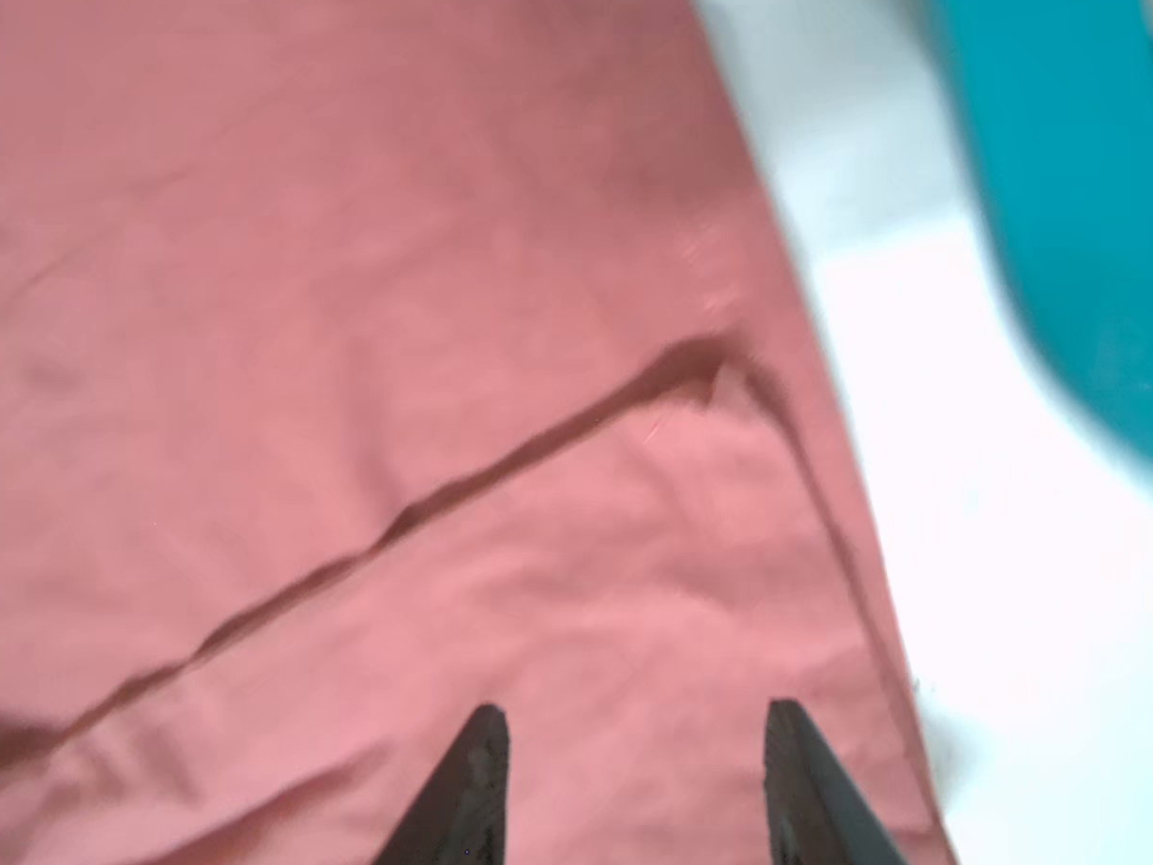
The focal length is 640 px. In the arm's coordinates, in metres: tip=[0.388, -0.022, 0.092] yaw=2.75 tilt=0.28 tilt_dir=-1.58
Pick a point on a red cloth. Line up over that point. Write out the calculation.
Red cloth: pixel (293, 266)
Spot straight below the gripper: (652, 516)
Error right in the image ~ -0.092 m
Error up in the image ~ 0.061 m
Image right, in the arm's axes = (cos(yaw), sin(yaw)) = (cos(2.75), sin(2.75)) = (-0.924, 0.382)
Image up, in the arm's axes = (-sin(yaw), cos(yaw)) = (-0.382, -0.924)
Move = error right * image right + error up * image up = -0.092 * (-0.924, 0.382) + 0.061 * (-0.382, -0.924) = (0.062, -0.092) m
Goal = tip + move = (0.388, -0.022) + (0.062, -0.092) = (0.450, -0.114) m
Length of the move = sqrt(0.062**2 + (-0.092)**2) = 0.111 m
Lined up before the move (within 0.02 m)? 0.111 >= 0.02, so no
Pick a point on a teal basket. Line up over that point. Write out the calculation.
Teal basket: pixel (1085, 217)
Spot straight below the gripper: (652, 516)
Error right in the image ~ 0.037 m
Error up in the image ~ 0.070 m
Image right, in the arm's axes = (cos(yaw), sin(yaw)) = (cos(2.75), sin(2.75)) = (-0.924, 0.382)
Image up, in the arm's axes = (-sin(yaw), cos(yaw)) = (-0.382, -0.924)
Move = error right * image right + error up * image up = 0.037 * (-0.924, 0.382) + 0.070 * (-0.382, -0.924) = (-0.061, -0.051) m
Goal = tip + move = (0.388, -0.022) + (-0.061, -0.051) = (0.327, -0.073) m
Length of the move = sqrt((-0.061)**2 + (-0.051)**2) = 0.080 m
Lined up before the move (within 0.02 m)? 0.080 >= 0.02, so no
